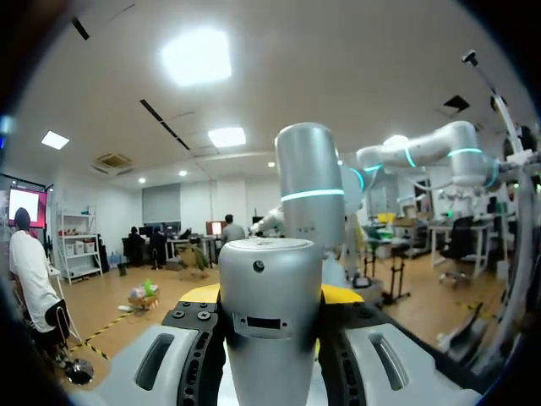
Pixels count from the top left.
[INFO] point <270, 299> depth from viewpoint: 3 inches
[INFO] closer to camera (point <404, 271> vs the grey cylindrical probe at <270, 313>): The grey cylindrical probe at <270, 313>
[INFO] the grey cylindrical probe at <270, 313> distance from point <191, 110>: 103 inches
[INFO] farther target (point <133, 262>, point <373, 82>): Point <133, 262>
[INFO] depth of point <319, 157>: 9 inches
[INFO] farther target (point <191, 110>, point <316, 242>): Point <191, 110>
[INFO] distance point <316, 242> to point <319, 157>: 5 inches
